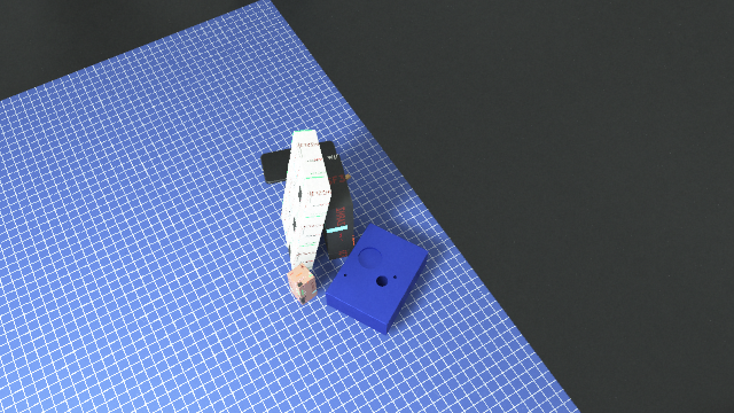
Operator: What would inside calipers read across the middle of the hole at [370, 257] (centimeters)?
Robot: 4
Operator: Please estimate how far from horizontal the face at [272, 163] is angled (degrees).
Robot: 0
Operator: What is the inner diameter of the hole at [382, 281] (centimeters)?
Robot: 2
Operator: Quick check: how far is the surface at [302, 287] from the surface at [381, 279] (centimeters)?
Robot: 14
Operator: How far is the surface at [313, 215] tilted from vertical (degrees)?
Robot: 0
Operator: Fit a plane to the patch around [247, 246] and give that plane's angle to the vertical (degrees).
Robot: 90
